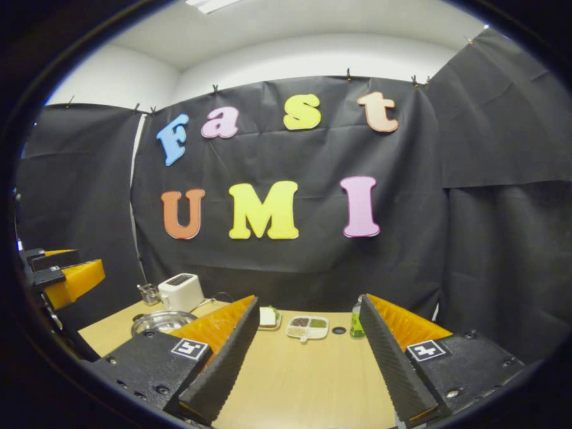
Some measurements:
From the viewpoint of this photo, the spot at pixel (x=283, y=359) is 501mm away.
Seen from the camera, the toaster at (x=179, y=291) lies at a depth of 767mm.
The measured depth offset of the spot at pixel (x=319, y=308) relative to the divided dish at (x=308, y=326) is 257mm.
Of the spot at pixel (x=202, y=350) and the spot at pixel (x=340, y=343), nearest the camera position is the spot at pixel (x=202, y=350).
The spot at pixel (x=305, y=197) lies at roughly 977mm from the camera.
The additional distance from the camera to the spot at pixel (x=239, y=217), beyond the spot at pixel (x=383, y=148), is 201mm.
